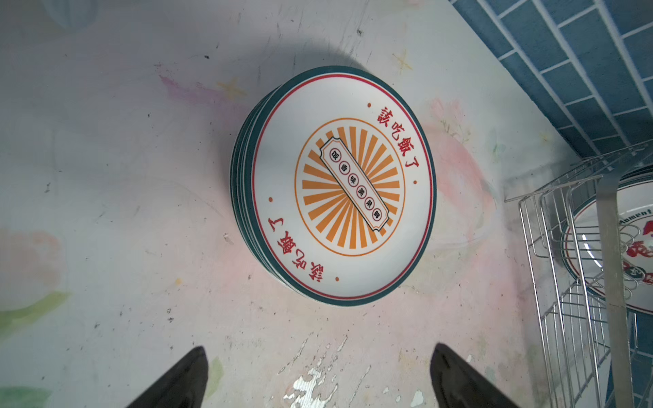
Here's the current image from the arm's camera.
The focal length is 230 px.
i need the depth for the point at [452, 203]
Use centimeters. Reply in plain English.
Relative to the camera, the point at [452, 203] sits at a depth of 30.0 centimeters.
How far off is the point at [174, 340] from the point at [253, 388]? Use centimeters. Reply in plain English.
The Euclidean distance from the point at [253, 388] to the point at [174, 340] measures 7.6 centimeters.
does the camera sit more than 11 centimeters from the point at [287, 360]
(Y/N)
Y.
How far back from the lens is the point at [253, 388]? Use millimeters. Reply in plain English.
Looking through the camera, the point at [253, 388] is about 196 millimeters away.
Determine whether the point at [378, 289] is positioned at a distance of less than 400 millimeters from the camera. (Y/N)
Y.
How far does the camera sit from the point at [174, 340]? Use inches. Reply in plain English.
Relative to the camera, the point at [174, 340] sits at a depth of 6.8 inches.
